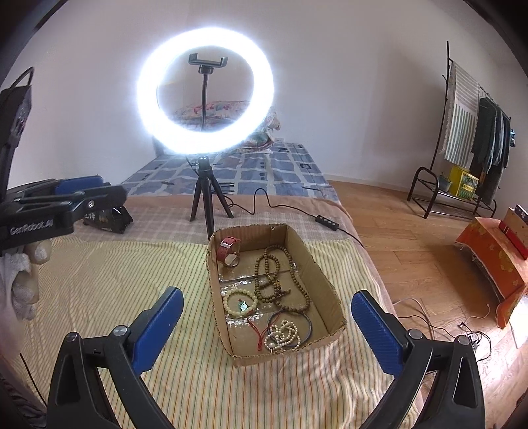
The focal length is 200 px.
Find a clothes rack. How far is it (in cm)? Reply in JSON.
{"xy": [431, 183], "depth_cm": 141.6}
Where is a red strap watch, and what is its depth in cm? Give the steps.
Location: (228, 252)
Edge pixels: (227, 266), (228, 236)
Size in pixels = √((228 - 227)² + (266 - 236)²) = 30 px
True size ≈ 5.7 cm
Distance from the camera = focal length × true size / size in pixels = 200 × 5.7 / 30 = 38.0 cm
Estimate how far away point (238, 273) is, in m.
0.39
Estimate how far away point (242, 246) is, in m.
0.44
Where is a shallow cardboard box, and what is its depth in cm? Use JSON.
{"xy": [239, 338], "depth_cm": 27.8}
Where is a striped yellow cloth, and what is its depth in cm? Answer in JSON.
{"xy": [94, 286], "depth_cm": 31.6}
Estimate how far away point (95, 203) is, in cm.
11.6
